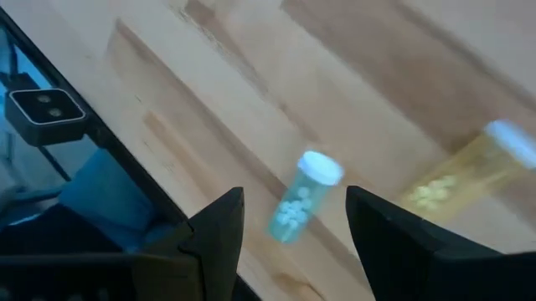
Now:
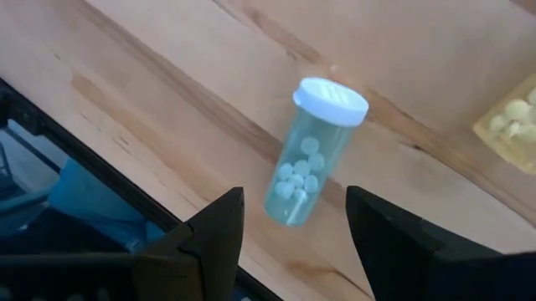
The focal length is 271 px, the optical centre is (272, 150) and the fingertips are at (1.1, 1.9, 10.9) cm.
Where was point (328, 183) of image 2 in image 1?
[313, 218]
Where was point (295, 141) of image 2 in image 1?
[294, 188]
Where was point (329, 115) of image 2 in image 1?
[318, 177]
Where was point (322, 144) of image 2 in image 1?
[311, 192]
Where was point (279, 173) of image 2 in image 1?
[280, 207]
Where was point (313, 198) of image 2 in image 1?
[302, 226]
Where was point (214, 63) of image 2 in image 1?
[252, 131]
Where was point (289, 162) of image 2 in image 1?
[288, 201]
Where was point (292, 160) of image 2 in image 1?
[290, 200]
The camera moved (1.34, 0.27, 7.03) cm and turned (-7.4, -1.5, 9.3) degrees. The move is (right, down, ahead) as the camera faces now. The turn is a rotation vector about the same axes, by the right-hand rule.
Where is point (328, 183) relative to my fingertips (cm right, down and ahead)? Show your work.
Same point in image 1: (313, 218)
Lens distortion: small
Corrected for the turn = (313, 218) rotated by (7.4, 1.5, -9.3) degrees = (327, 174)
Parallax in y = 174 - 183 = -9 px, too small to triangulate
Estimated depth: about 13.0 cm
Right of the camera = (x - centre x) * depth / focal length = (328 - 272) * 13.0 / 271 = 2.7 cm
Down from the camera = (y - centre y) * depth / focal length = (183 - 150) * 13.0 / 271 = 1.6 cm
From the fingertips = (right, down, depth) - fingertips = (2.7, 1.6, 13.0) - (1.1, 1.9, 10.9) = (1.6, -0.3, 2.1) cm
Between the fingers? no
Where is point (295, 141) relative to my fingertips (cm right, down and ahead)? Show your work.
Same point in image 1: (294, 188)
Lens distortion: small
Corrected for the turn = (294, 188) rotated by (7.4, 1.5, -9.3) degrees = (304, 148)
Parallax in x = 304 - 295 = 9 px, too small to triangulate
Estimated depth: about 11.4 cm
Right of the camera = (x - centre x) * depth / focal length = (295 - 272) * 11.4 / 271 = 1.0 cm
Down from the camera = (y - centre y) * depth / focal length = (141 - 150) * 11.4 / 271 = -0.4 cm
From the fingertips = (right, down, depth) - fingertips = (1.0, -0.4, 11.4) - (1.1, 1.9, 10.9) = (-0.1, -2.3, 0.5) cm
Between the fingers? no
